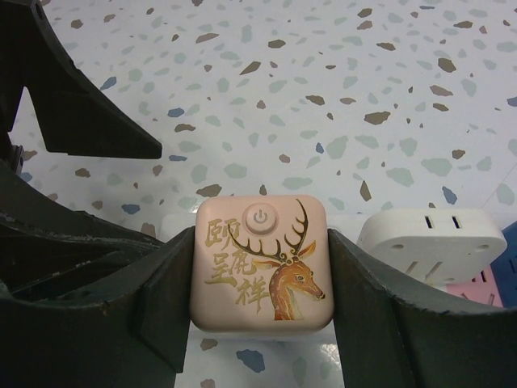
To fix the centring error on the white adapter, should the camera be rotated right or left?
right
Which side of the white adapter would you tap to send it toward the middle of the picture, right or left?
right
